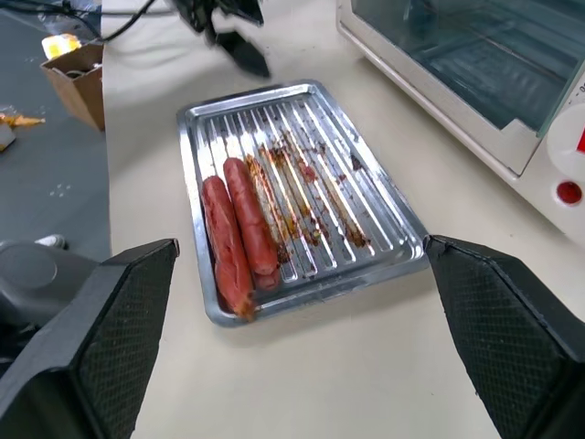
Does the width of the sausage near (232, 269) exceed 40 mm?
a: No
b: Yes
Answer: a: No
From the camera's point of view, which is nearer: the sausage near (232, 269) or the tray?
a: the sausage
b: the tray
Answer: a: the sausage
